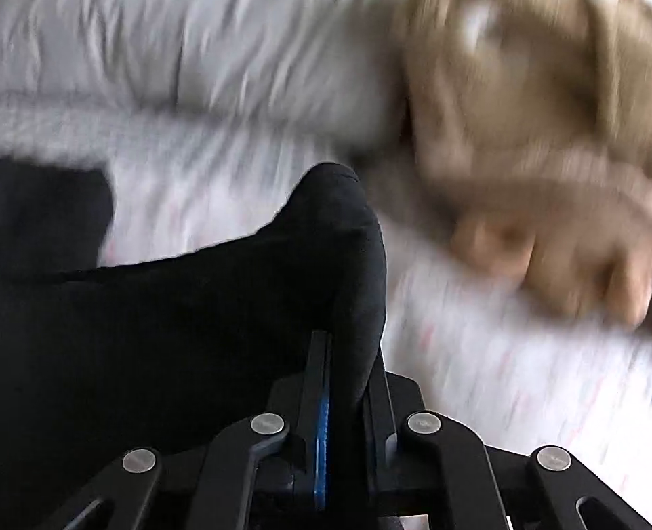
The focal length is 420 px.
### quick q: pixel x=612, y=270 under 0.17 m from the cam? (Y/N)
N

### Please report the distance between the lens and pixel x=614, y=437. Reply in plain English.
I'd say 0.239 m.

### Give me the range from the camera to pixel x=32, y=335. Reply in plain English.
0.198 m from the camera.

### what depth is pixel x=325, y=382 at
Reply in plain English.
0.094 m.

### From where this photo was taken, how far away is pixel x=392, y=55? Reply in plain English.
0.614 m or so.

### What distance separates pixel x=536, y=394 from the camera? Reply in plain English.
It's 0.270 m away.

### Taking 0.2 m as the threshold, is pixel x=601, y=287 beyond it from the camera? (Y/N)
Y

